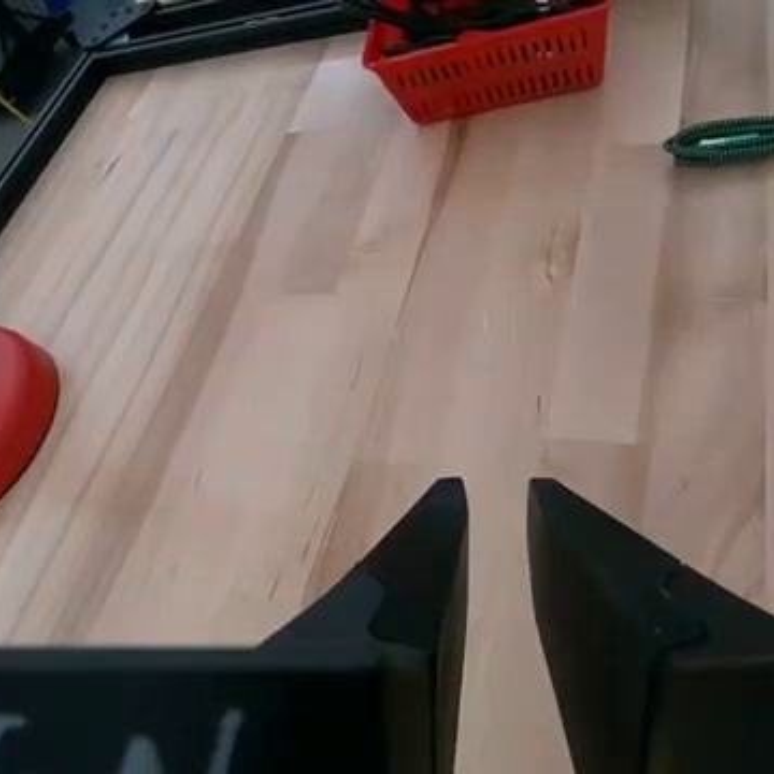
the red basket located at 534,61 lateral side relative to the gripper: right
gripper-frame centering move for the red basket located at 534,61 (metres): right: 0.047, up: 0.101
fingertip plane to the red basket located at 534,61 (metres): 0.364
